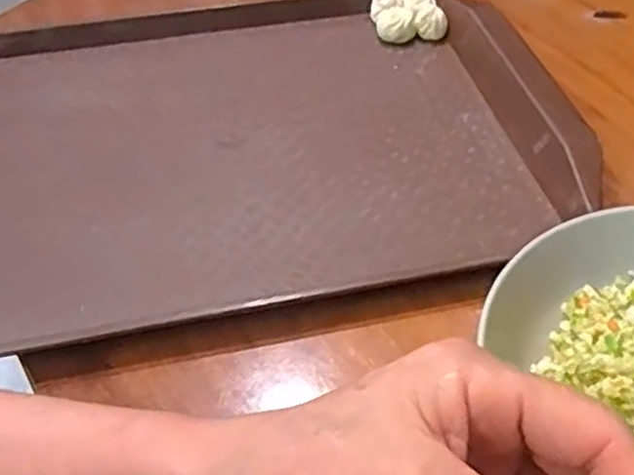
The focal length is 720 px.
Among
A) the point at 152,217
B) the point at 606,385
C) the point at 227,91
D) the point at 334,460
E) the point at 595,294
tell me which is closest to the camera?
the point at 334,460

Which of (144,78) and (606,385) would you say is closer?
(606,385)

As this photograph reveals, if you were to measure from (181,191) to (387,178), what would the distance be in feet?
0.414

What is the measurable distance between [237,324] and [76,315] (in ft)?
0.266

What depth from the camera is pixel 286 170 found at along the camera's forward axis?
451mm

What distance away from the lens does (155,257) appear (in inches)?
15.79

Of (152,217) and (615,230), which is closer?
(615,230)

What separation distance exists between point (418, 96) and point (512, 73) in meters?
0.065

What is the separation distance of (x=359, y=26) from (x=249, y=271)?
268mm

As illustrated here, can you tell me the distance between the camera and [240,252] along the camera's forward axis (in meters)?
0.401

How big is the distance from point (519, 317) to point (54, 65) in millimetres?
394

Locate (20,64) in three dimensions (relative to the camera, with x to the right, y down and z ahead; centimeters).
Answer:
(-21.9, -12.7, 54.3)

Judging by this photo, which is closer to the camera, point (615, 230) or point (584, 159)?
point (615, 230)

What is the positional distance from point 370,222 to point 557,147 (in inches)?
4.93

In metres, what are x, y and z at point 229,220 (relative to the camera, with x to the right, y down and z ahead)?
(-0.051, -0.009, 0.420)

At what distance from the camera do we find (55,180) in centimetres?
45.9

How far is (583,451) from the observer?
0.645ft

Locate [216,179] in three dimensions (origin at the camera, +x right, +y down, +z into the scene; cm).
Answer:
(-6.1, -3.5, 44.3)

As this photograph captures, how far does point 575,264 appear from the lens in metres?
0.350

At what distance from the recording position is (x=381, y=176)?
448 millimetres

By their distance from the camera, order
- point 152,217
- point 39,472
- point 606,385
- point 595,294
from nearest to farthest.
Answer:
point 39,472, point 606,385, point 595,294, point 152,217

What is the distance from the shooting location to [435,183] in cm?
44.5

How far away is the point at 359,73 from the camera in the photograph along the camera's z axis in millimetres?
527
